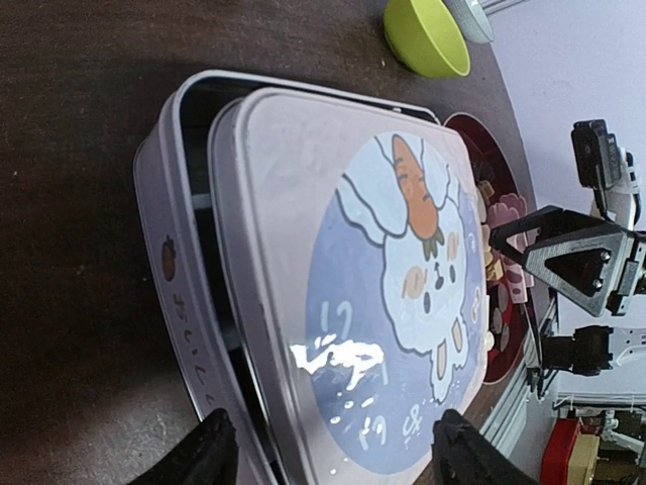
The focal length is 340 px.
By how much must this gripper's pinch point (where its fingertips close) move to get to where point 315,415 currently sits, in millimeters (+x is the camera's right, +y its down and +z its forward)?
(-6, -2, 5)

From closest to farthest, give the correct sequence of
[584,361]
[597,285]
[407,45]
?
[597,285] → [407,45] → [584,361]

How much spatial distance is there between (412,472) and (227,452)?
0.323 ft

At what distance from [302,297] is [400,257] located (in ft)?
0.17

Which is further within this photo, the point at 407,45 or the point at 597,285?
the point at 407,45

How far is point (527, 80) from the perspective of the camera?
637 mm

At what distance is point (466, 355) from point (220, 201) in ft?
0.54

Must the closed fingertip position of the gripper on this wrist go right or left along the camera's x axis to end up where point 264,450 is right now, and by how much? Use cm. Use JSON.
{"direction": "left", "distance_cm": 2.3}

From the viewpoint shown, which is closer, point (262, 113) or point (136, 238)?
point (262, 113)

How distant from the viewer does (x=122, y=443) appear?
111 mm

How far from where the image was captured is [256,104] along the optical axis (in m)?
0.09

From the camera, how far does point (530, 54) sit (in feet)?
2.01

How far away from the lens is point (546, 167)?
660mm

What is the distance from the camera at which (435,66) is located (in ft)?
0.89

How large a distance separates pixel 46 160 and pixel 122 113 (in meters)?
0.04

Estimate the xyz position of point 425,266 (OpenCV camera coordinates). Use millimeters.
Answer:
(42, 6, 149)

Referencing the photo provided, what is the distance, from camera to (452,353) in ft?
0.56

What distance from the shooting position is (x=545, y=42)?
0.58m

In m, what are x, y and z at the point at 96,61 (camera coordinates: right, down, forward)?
(-0.111, -0.090, 0.117)

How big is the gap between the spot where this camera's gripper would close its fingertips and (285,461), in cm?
2.4

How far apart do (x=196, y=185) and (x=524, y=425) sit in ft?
2.06

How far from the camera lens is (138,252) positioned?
5.14 inches

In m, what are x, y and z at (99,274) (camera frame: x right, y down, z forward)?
(-0.095, 0.009, 0.117)

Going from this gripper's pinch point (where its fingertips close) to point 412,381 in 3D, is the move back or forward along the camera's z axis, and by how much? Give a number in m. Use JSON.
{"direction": "forward", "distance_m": 0.045}

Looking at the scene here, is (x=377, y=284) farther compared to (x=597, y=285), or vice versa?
(x=597, y=285)

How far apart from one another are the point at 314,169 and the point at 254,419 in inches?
3.24

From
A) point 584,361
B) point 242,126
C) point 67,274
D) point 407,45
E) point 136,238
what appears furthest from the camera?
point 584,361
